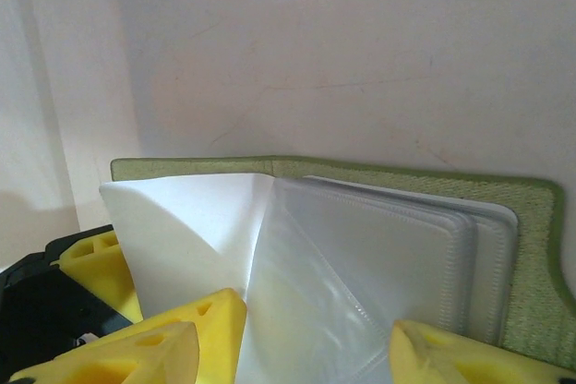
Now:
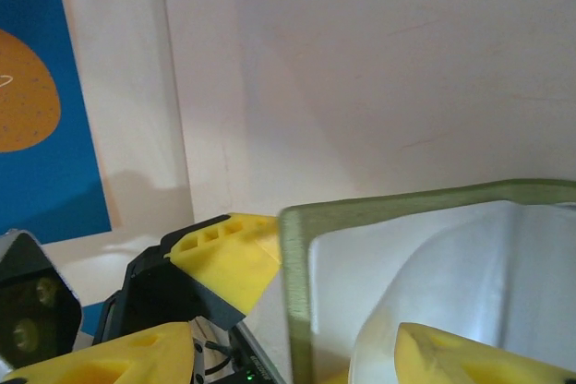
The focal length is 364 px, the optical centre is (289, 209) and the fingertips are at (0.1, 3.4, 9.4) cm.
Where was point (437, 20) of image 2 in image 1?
[218, 23]
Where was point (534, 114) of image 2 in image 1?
[281, 101]
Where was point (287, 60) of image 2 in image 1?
[130, 64]
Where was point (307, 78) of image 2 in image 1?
[145, 81]
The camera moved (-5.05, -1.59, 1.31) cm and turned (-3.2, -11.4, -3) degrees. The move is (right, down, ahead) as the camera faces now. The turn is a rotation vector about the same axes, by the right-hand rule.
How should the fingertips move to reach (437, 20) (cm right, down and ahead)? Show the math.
Match in image 1: (218, 23)
Lens distortion: small
Corrected for the turn = (218, 23) rotated by (3.2, 11.4, 3) degrees = (301, -2)
Parallax in x = 301 - 437 = -136 px
Pixels from centre = 301 - 289 = 12 px
Depth = (focal length · move right - pixels from centre · move ahead) / parallax = (364 · (-5.05) - 12 · 1.31) / (-136) = (-1838.2 - 15.72) / (-136) = -1853.92 / (-136) = 13.6 cm
Right of the camera = (x - centre x) · depth / focal length = (437 - 289) · 13.6 / 364 = 5.5 cm
Down from the camera = (y - centre y) · depth / focal length = (20 - 209) · 13.6 / 364 = -7.1 cm
Offset = (right, down, depth) - fingertips = (5.5, -7.1, 13.6) - (0.1, 3.4, 9.4) = (5.4, -10.5, 4.2) cm
Between the fingers? no
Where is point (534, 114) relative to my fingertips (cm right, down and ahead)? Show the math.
Match in image 1: (281, 101)
Lens distortion: small
Corrected for the turn = (281, 101) rotated by (3.2, 11.4, 3) degrees = (361, 78)
Parallax in x = 361 - 534 = -173 px
Pixels from centre = 361 - 289 = 72 px
Depth = (focal length · move right - pixels from centre · move ahead) / parallax = (364 · (-5.05) - 72 · 1.31) / (-173) = (-1838.2 - 94.32) / (-173) = -1932.52 / (-173) = 11.2 cm
Right of the camera ≈ 7.7 cm
Down from the camera ≈ -3.0 cm
Offset = (right, down, depth) - fingertips = (7.7, -3.0, 11.2) - (0.1, 3.4, 9.4) = (7.6, -6.4, 1.8) cm
Between the fingers? no
